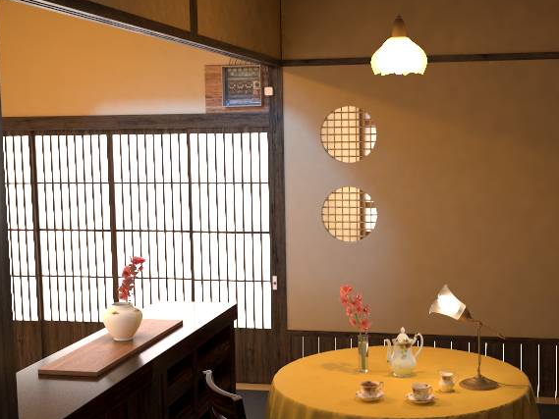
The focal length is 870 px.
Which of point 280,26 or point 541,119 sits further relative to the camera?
point 280,26

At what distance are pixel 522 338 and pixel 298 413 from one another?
2.75 m

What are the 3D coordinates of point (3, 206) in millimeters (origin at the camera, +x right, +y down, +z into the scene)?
(-906, -9, 2917)

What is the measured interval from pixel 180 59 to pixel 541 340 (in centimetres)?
342

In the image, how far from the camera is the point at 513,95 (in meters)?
6.13

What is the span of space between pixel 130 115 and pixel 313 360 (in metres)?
2.90

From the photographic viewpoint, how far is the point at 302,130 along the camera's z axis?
653 centimetres

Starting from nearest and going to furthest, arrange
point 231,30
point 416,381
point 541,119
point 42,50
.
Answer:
point 416,381
point 231,30
point 541,119
point 42,50

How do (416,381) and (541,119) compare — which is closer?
(416,381)

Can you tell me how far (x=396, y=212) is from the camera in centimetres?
641

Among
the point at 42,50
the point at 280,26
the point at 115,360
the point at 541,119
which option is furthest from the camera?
the point at 42,50

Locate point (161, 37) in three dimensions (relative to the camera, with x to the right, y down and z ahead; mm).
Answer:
(-590, -864, 4440)

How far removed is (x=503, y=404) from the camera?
3.96m

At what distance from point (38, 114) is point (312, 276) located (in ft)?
8.34

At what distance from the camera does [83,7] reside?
3468mm

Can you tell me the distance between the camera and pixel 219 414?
11.6 feet

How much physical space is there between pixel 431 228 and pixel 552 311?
1058mm

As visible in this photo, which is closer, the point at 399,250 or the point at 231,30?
the point at 231,30

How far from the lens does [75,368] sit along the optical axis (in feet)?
12.1

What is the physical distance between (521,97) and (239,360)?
2.93 meters

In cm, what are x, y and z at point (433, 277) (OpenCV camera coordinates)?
(114, 50, 639)

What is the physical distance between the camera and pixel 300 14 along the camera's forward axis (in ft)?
21.2

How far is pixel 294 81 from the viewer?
651cm
